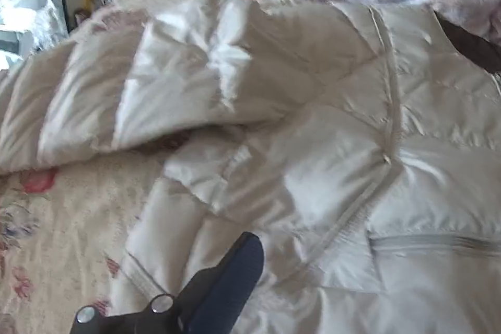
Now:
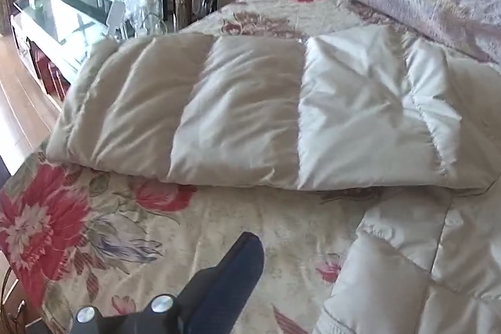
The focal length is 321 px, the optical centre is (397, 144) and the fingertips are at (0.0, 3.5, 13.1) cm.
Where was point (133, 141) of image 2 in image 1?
[15, 144]
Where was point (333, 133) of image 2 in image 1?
[139, 97]
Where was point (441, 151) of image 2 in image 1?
[225, 90]
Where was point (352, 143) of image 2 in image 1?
[149, 101]
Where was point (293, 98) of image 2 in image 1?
[123, 76]
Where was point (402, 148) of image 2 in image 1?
[186, 95]
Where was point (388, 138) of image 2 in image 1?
[177, 90]
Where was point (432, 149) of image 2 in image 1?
[216, 90]
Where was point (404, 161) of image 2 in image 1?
[186, 106]
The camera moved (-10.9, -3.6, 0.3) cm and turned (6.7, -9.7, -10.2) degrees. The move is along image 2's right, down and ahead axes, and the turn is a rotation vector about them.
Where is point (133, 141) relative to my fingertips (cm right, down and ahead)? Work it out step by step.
In image 1: (15, 144)
Lens distortion: too large to triangulate
Estimated depth ≈ 16.2 cm
Right of the camera ≈ -17.9 cm
Down from the camera ≈ -0.2 cm
Offset = (right, down, depth) − fingertips = (-17.9, -0.2, 16.2) − (0.0, 3.5, 13.1) = (-17.9, -3.7, 3.1) cm
Would closing now pinch that exact spot? no
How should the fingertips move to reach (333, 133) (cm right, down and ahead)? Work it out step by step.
In image 1: (139, 97)
Lens distortion: too large to triangulate
Estimated depth ≈ 21.0 cm
Right of the camera = (x − centre x) × depth ÷ focal length = (333 − 397) × 21.0 ÷ 321 = -4.2 cm
Down from the camera = (y − centre y) × depth ÷ focal length = (133 − 144) × 21.0 ÷ 321 = -0.7 cm
Offset = (right, down, depth) − fingertips = (-4.2, -0.7, 21.0) − (0.0, 3.5, 13.1) = (-4.2, -4.2, 7.9) cm
Would closing now pinch that exact spot? no
